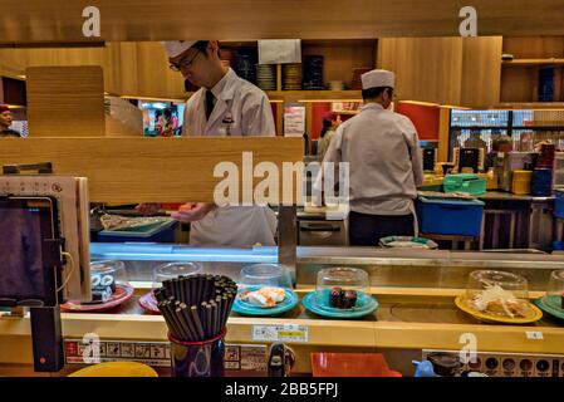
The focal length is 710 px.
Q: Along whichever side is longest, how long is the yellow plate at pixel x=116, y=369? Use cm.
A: It measures roughly 14.4 centimeters.
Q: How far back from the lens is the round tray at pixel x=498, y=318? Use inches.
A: I'd estimate 53.7 inches.
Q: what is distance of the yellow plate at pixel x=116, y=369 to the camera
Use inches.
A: It's 47.6 inches away.
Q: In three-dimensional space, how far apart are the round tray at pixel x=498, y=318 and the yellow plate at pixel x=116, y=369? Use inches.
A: My estimate is 28.3 inches.
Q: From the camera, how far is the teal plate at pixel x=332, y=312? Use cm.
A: Its depth is about 138.0 centimeters.
